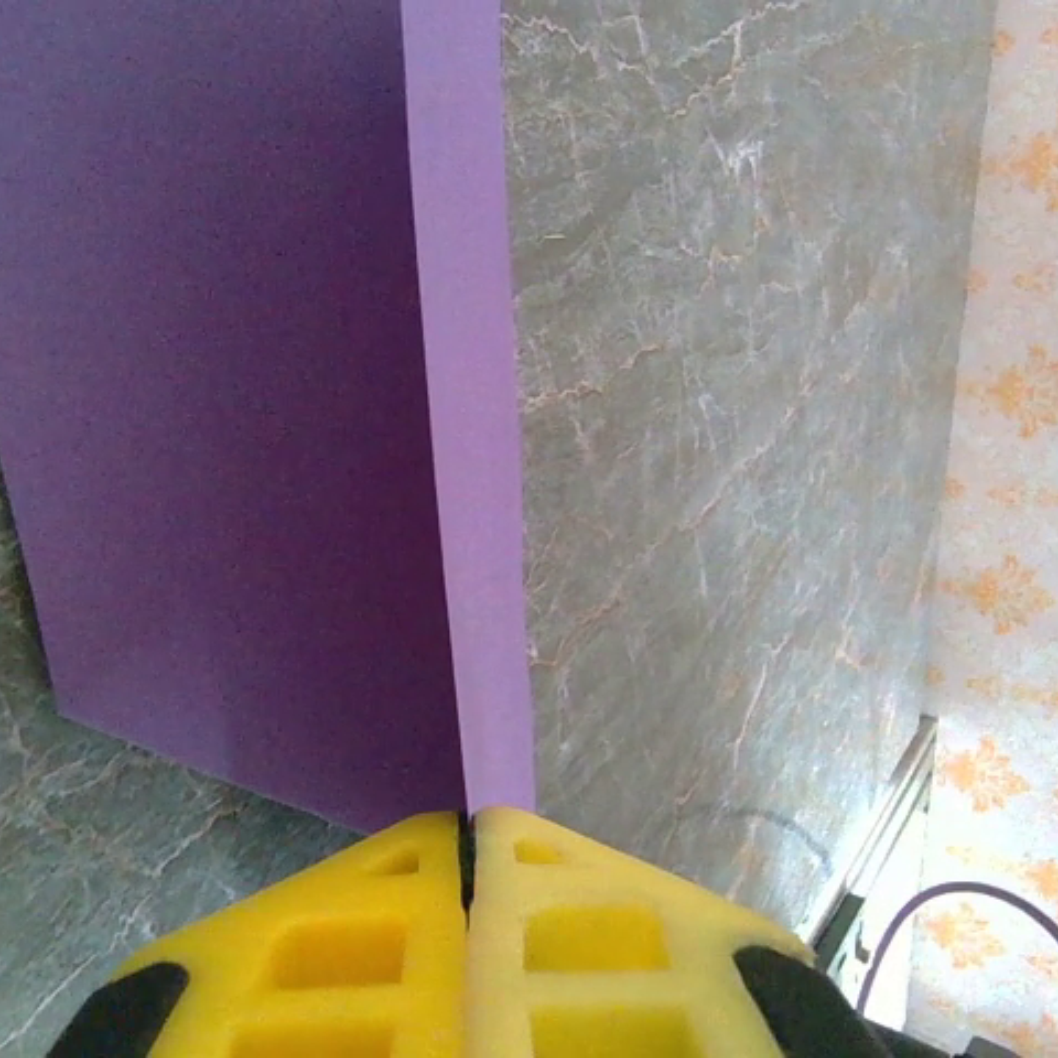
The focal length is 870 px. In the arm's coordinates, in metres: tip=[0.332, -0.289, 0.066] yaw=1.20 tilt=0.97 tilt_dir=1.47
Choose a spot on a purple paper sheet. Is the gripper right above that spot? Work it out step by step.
Purple paper sheet: at (175, 177)
Going straight down, the gripper lands at: (197, 732)
Offset right in the picture ≈ -0.016 m
Offset up in the picture ≈ 0.069 m
Picture right, in the arm's axes = (cos(yaw), sin(yaw)) = (cos(1.20), sin(1.20)) = (0.362, 0.932)
Picture up, in the arm's axes = (-sin(yaw), cos(yaw)) = (-0.932, 0.362)
Move = offset right × picture right + offset up × picture up = -0.016 × (0.362, 0.932) + 0.069 × (-0.932, 0.362) = (-0.070, 0.010) m
New position = tip + move = (0.332, -0.289) + (-0.070, 0.010) = (0.262, -0.279) m
Distance to move = √((-0.070)² + 0.010²) = 0.071 m
Lined up (within 0.02 m)? 0.071 ≥ 0.02, so no
